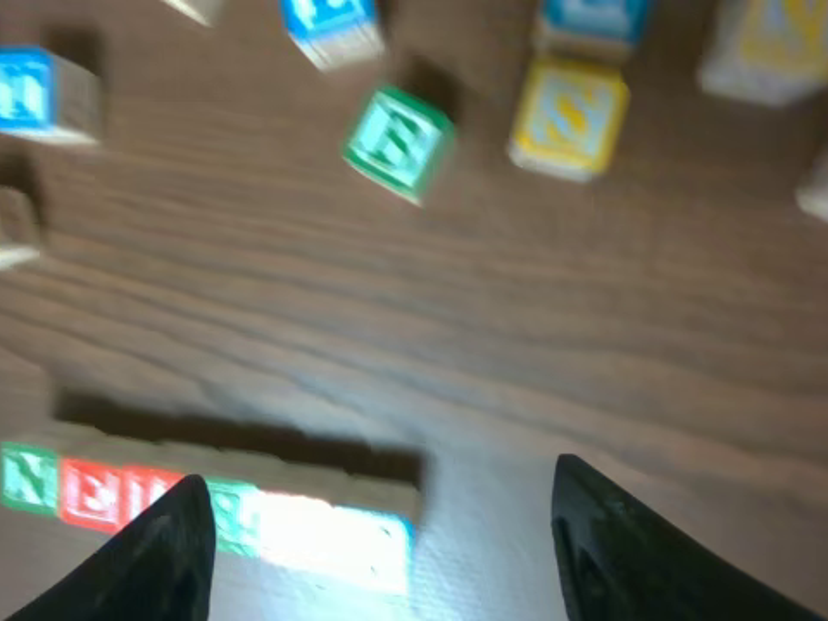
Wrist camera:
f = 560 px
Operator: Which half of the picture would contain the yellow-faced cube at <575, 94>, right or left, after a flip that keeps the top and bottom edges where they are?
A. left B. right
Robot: A
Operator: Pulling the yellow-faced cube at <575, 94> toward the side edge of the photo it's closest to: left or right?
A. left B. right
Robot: B
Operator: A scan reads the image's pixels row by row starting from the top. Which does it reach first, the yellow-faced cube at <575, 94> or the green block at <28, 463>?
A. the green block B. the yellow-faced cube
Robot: B
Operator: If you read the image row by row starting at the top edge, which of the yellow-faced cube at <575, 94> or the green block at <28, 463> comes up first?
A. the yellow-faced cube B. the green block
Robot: A
